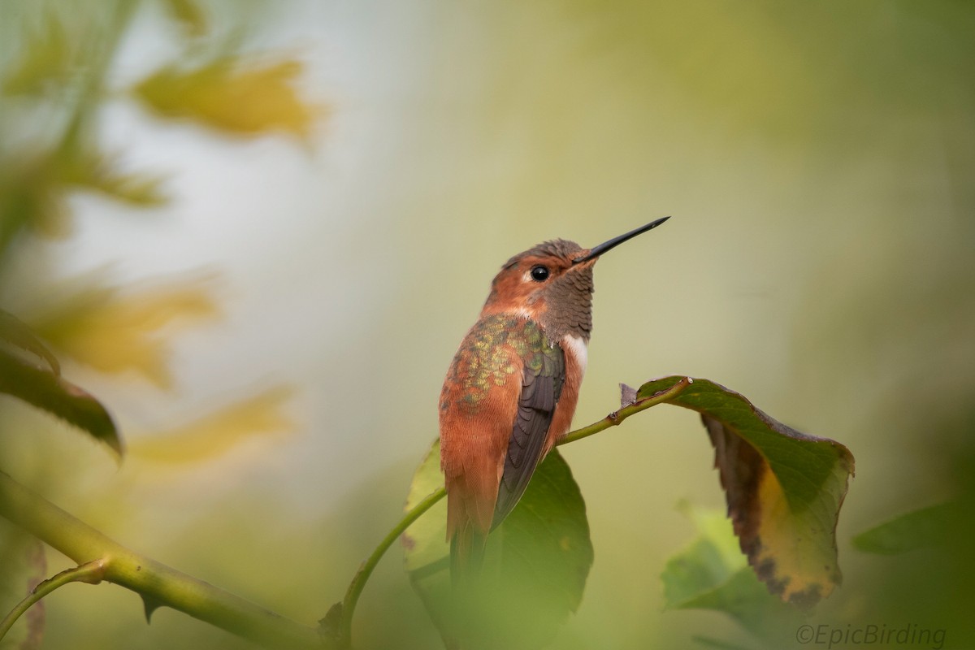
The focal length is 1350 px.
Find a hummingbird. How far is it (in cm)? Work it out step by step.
Location: (516, 386)
Edges: (452, 573), (569, 243)
Span in the image = sqrt((569 - 452)**2 + (573 - 243)**2) = 350 px
Real span ~ 6.6 cm
Depth = focal length * real span / span in the image = 1350 * 6.6 / 350 = 25.5 cm
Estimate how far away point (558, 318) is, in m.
0.29
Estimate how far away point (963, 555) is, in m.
0.12
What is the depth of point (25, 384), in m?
0.16
